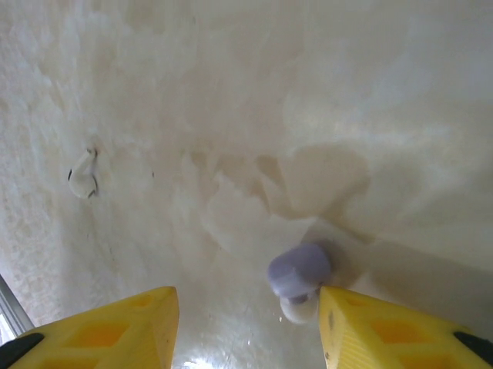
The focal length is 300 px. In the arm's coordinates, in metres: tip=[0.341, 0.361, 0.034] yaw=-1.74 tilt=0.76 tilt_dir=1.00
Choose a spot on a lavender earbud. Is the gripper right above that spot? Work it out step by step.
Lavender earbud: pixel (299, 269)
Where the gripper would land: (268, 289)
Offset right in the picture ≈ 0.010 m
Offset up in the picture ≈ 0.010 m
Picture right, in the arm's axes = (cos(yaw), sin(yaw)) = (cos(-1.74), sin(-1.74)) = (-0.168, -0.986)
Picture up, in the arm's axes = (-sin(yaw), cos(yaw)) = (0.986, -0.168)
Move = offset right * picture right + offset up * picture up = 0.010 * (-0.168, -0.986) + 0.010 * (0.986, -0.168) = (0.008, -0.012) m
New position = tip + move = (0.341, 0.361) + (0.008, -0.012) = (0.349, 0.349) m
Distance to move = sqrt(0.008^2 + (-0.012)^2) = 0.014 m
Lined up (within 0.02 m)? 0.014 < 0.02, so yes
